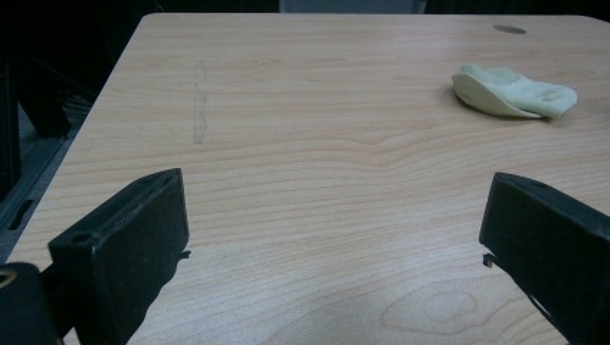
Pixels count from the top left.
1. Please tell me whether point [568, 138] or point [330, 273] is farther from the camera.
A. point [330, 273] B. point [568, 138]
B
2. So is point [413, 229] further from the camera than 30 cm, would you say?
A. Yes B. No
B
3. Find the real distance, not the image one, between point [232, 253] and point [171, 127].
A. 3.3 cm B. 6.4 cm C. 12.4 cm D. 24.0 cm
C
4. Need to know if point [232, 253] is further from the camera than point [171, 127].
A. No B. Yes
A
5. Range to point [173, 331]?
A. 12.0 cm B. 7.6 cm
A
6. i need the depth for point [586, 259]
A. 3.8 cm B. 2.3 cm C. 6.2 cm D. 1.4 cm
C
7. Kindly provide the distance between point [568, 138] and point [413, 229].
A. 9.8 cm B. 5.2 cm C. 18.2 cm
C
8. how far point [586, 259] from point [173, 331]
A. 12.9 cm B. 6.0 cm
A
